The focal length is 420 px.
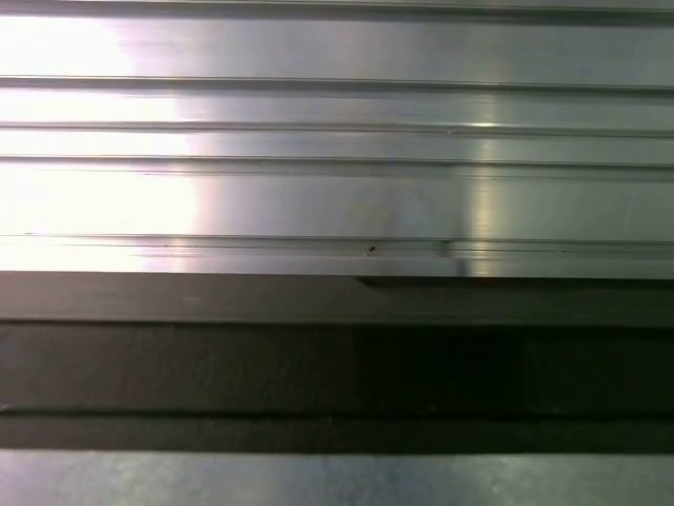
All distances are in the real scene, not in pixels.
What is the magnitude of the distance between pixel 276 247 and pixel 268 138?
5.9cm

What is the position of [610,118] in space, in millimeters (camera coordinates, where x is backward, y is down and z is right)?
(-209, -71, 139)

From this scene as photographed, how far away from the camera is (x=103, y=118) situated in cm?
20.6

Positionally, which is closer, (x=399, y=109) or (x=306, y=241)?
(x=399, y=109)

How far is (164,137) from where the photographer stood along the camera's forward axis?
0.209 meters

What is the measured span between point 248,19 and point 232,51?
0.018 meters

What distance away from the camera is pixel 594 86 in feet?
0.674

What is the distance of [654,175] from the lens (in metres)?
0.216

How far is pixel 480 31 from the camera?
0.676ft

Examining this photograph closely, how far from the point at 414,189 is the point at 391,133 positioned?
0.031 meters

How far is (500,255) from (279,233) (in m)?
0.124

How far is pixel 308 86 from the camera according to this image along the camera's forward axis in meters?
0.206

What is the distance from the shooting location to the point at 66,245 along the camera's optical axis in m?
0.230

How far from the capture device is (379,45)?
0.206 m

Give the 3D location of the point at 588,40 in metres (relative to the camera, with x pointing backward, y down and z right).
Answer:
(-0.206, -0.109, 0.126)

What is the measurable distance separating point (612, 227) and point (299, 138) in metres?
0.175

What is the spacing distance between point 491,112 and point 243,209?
13.5 cm

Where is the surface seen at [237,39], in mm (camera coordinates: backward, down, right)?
(-204, -108, -48)

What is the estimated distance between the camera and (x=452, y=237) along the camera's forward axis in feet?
0.745
